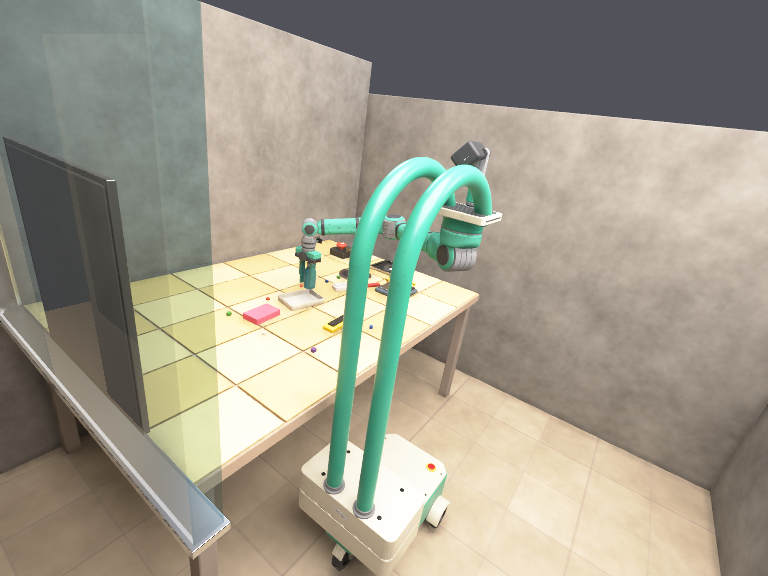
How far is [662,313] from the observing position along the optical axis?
6.823ft

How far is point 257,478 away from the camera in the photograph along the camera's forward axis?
6.076 feet

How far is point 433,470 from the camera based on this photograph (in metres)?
1.763

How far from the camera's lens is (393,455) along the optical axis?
71.43 inches

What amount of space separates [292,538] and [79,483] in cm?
100.2

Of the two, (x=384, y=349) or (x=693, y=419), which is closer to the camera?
(x=384, y=349)

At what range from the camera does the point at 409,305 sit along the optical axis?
6.751 feet

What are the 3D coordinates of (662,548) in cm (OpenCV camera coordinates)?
(131.7, 123.2, 179.9)

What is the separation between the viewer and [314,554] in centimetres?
156.6

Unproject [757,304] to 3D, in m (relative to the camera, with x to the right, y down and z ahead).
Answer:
(1.812, 0.080, 1.846)

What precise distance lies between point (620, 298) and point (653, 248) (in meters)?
0.320

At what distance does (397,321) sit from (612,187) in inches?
68.08

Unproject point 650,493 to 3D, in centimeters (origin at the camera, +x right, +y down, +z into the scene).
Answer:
(146.5, 113.0, 209.1)

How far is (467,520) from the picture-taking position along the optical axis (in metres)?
1.797

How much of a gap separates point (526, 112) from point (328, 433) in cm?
218.6

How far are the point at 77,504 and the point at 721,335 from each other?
10.285ft

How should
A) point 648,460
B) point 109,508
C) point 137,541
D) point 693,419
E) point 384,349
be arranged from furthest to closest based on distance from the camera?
point 648,460
point 693,419
point 109,508
point 137,541
point 384,349

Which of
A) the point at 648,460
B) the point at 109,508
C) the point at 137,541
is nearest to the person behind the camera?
the point at 137,541

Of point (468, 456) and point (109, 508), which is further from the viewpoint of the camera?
point (468, 456)

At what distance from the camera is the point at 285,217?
2542 mm

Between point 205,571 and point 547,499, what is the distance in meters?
1.631

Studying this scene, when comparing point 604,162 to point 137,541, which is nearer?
point 137,541

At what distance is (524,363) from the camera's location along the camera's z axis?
2.614 metres
